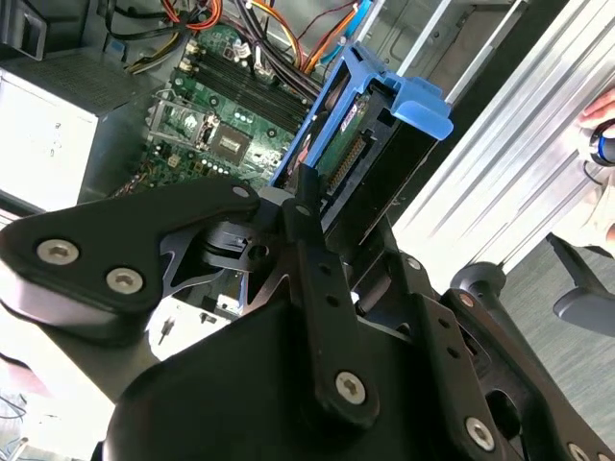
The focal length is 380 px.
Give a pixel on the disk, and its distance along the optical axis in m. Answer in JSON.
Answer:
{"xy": [376, 145], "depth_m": 0.127}

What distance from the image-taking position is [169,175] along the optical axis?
0.49 metres

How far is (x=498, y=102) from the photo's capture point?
0.44 m

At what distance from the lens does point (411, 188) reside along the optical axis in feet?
1.01

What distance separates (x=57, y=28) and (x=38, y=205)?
176 millimetres

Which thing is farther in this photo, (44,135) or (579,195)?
(579,195)

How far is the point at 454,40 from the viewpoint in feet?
1.31

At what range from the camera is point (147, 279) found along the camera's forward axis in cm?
7.0

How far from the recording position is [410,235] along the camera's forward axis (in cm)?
53.6

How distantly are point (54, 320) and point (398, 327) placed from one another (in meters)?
0.08

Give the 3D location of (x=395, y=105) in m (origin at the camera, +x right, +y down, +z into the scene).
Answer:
(0.027, -0.038, 0.116)

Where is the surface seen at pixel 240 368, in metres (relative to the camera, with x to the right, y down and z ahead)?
(-0.011, 0.025, 0.066)

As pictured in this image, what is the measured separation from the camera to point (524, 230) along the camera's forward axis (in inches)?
20.56

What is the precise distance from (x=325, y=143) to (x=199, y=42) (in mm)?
330

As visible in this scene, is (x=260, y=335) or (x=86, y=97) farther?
(x=86, y=97)

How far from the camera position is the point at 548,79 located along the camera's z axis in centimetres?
42.5

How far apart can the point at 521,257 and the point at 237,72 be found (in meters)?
0.46

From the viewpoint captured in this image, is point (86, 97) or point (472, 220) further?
point (472, 220)
